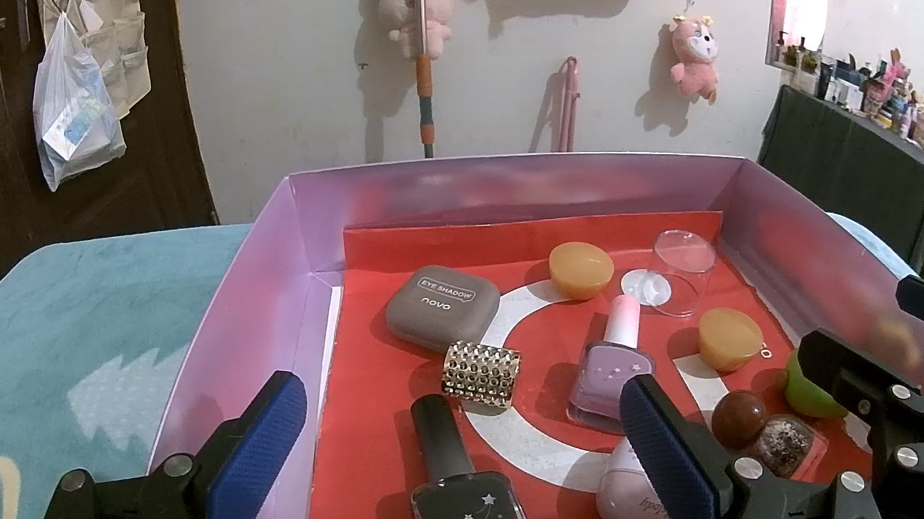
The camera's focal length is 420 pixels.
Question: What's the distance between the lilac nail-polish bottle seen at (613, 365) and the studded gold cylinder seen at (482, 376), in centimeters?
Answer: About 5.6 cm.

Question: The grey eye-shadow case seen at (441, 309) — depth, in centimeters?
Answer: About 19.8 cm.

Question: hey which is further back, the pale lilac oval case seen at (635, 501) or the shallow pink box seen at (238, 318)
Answer: The shallow pink box.

Question: Which one is closer to the lens, the studded gold cylinder seen at (482, 376) or the black nail-polish bottle seen at (471, 516), in this image?
Answer: The black nail-polish bottle.

Question: What is the distance between the camera and the lilac nail-polish bottle seen at (613, 365), in centimeters?
Answer: About 16.7 cm.

Question: need width of the studded gold cylinder seen at (482, 376)
In centimeters, please.
Answer: About 3.0 cm.

Question: Please check if the grey eye-shadow case seen at (441, 309)'s width goes beyond 10 cm. Yes or no?
Answer: No.

